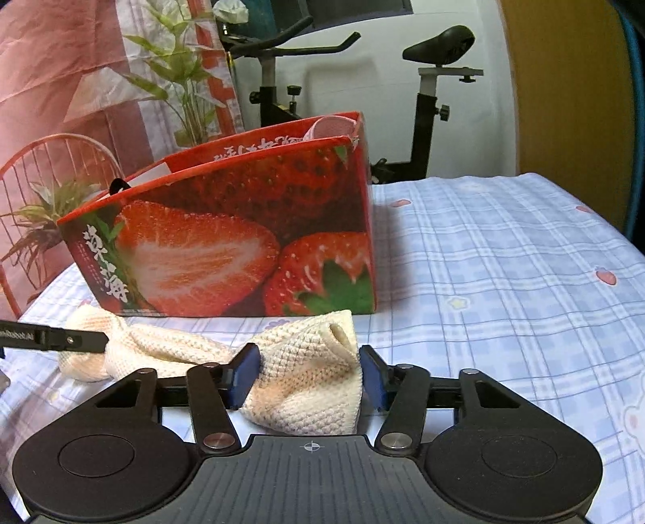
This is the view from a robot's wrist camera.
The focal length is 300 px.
depth separation point (148, 204) to point (221, 62) (centimetres) = 61
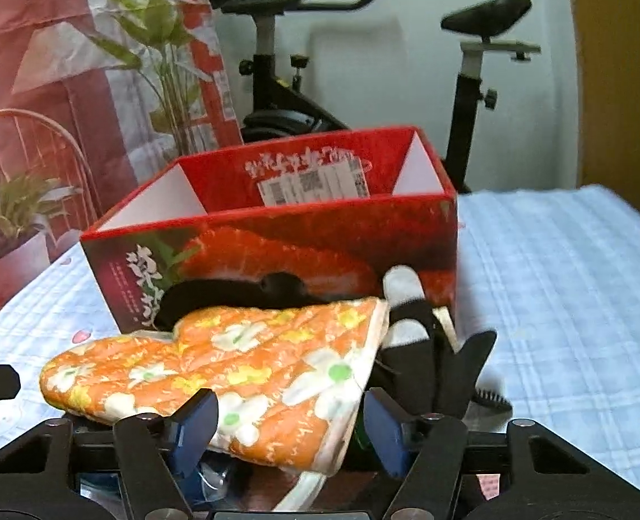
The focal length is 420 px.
depth separation point (154, 290) to point (421, 7) (centimetres) = 78
